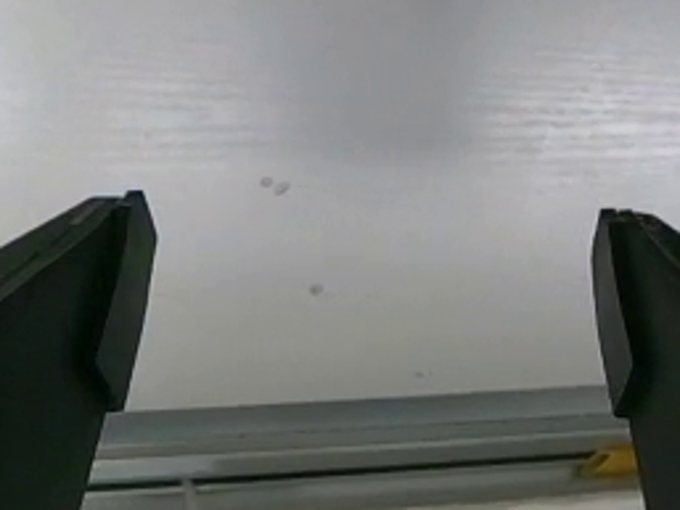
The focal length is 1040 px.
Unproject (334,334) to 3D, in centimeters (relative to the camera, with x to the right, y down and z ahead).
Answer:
(-0.1, 2.6, 35.3)

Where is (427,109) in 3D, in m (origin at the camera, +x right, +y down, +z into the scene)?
(0.027, -0.044, 0.314)

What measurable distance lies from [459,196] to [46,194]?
126 millimetres

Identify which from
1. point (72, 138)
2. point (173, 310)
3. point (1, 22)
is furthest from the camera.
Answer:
point (173, 310)

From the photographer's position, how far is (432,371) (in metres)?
0.37

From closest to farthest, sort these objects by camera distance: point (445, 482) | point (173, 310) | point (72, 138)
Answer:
point (72, 138) → point (173, 310) → point (445, 482)

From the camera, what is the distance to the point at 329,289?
34.3 cm

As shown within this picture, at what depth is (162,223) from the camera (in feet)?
1.06

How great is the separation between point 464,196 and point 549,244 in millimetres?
36

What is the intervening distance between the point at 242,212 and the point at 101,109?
0.05 meters

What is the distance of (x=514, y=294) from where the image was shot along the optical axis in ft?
1.16

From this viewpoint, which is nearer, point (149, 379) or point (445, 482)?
point (149, 379)

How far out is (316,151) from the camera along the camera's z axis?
31.7 centimetres

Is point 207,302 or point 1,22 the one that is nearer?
point 1,22

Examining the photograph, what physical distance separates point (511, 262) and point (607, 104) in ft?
0.20

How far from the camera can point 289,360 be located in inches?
14.02

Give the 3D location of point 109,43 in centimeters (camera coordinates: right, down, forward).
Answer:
(-6.4, -6.0, 29.1)

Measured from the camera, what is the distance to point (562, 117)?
0.32m

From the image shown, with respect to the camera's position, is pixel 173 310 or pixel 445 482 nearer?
pixel 173 310

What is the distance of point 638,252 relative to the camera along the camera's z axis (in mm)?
132

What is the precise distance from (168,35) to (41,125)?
45mm

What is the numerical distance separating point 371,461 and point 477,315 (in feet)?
0.23

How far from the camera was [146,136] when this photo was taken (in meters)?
0.31
